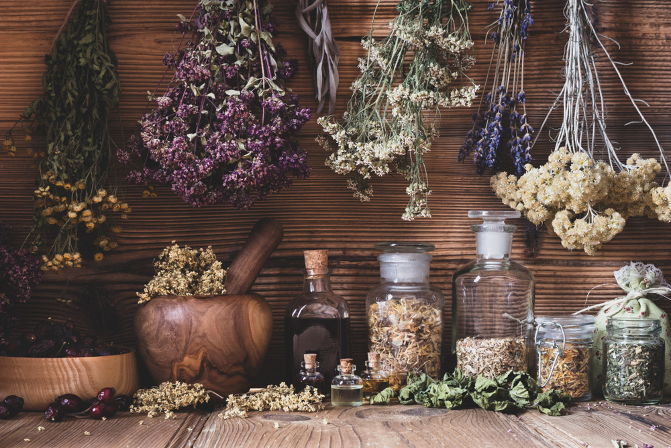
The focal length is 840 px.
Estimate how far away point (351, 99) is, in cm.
106.4
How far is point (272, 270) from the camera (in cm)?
111.0
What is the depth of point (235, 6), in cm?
101.0
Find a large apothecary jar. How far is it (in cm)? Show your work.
Position in the image: (492, 303)
Edges: (491, 377), (495, 210)
Size in pixels = √((495 - 491)² + (377 - 210)²) = 167 px
Actual size ≈ 20.6 cm
Distance from the camera = focal length × actual size / size in pixels = 840 × 20.6 / 167 = 103.6 cm
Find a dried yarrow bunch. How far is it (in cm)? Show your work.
Position in the image: (274, 400)
Edges: (219, 415), (323, 396)
Size in pixels = √((323 - 219)² + (415 - 396)²) = 106 px
Actual size ≈ 12.1 cm
Distance from the camera = focal length × actual size / size in pixels = 840 × 12.1 / 106 = 95.9 cm
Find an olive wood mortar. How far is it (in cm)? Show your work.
Position in the image: (213, 326)
Edges: (160, 382), (282, 230)
Size in pixels = √((282 - 160)² + (382 - 230)²) = 195 px
Actual size ≈ 22.6 cm
Distance from the camera = focal length × actual size / size in pixels = 840 × 22.6 / 195 = 97.4 cm
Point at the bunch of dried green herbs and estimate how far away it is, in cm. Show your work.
Position in the image: (481, 393)
Edges: (374, 397), (570, 397)
Size in pixels = 570 - 374 = 196 px
Actual size ≈ 22.3 cm
Distance from the camera = focal length × actual size / size in pixels = 840 × 22.3 / 196 = 95.6 cm
